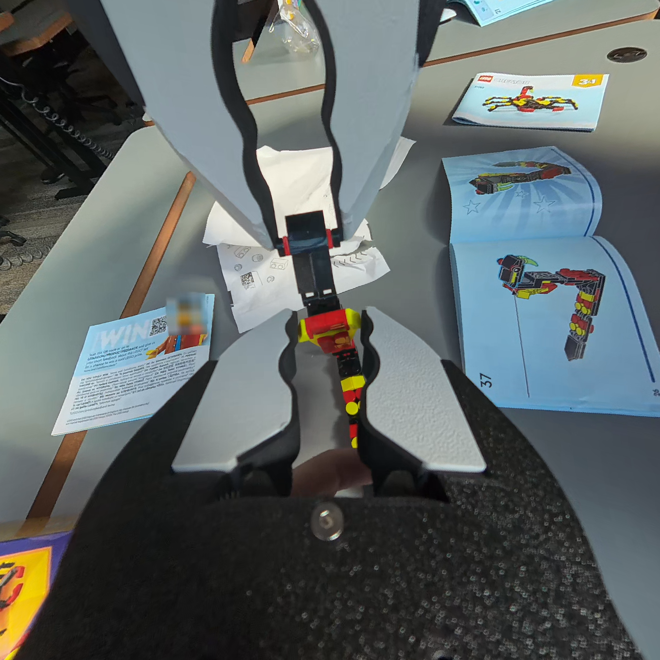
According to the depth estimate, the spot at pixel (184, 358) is 228 mm from the camera.
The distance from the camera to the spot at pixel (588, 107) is 282 mm.
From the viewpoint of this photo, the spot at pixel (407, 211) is 266 mm away.
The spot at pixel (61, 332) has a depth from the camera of 280 mm.
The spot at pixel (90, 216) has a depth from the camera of 374 mm.
